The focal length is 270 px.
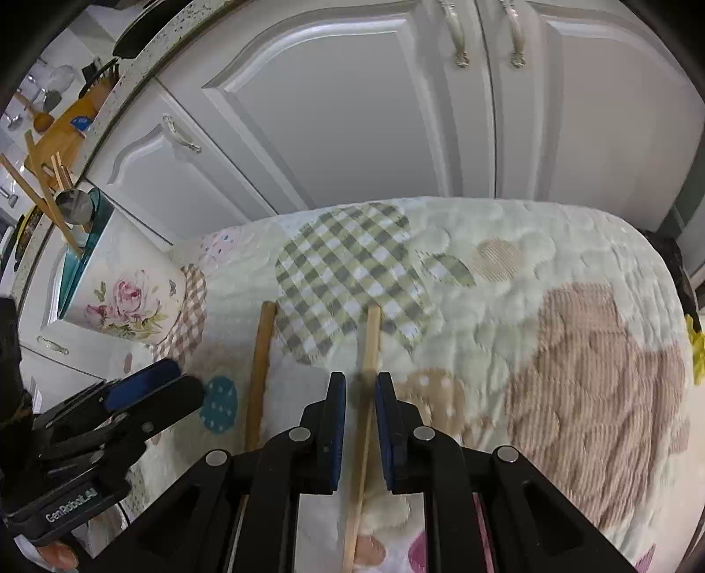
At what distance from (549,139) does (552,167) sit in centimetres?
5.9

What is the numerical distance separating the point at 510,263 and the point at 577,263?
0.044 meters

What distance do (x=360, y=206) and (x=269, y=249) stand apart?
0.254 feet

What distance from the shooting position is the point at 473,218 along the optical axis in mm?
147

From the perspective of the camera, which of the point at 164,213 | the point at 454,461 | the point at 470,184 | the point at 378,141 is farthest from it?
the point at 164,213

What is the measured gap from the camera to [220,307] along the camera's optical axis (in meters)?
0.200

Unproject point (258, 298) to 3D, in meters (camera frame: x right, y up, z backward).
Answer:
(-0.070, 0.010, -0.187)

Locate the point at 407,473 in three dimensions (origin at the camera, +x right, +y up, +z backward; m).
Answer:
(0.015, -0.047, -0.068)

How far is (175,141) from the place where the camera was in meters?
0.345

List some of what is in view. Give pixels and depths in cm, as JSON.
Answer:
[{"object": "quilted patchwork cover", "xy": [551, 273], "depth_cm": 11.8}, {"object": "thin wooden chopstick", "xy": [369, 353], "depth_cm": 14.0}, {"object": "white utensil cup", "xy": [128, 291], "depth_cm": 16.9}]

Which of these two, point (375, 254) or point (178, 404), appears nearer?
point (178, 404)

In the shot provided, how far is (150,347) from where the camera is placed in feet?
0.760

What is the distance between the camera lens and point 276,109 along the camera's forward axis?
1.006ft

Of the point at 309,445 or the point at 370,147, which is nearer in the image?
the point at 309,445

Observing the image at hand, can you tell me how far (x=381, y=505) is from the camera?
109 millimetres

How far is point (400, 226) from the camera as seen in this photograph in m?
0.163

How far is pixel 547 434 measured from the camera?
0.093 metres

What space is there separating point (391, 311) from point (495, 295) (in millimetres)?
56
